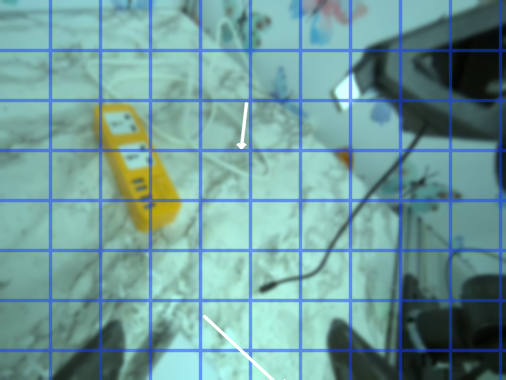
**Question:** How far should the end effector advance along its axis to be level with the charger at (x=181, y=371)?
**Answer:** 5.1cm

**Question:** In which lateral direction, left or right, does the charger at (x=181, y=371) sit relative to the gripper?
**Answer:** left

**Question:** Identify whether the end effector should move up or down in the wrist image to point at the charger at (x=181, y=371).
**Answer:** down

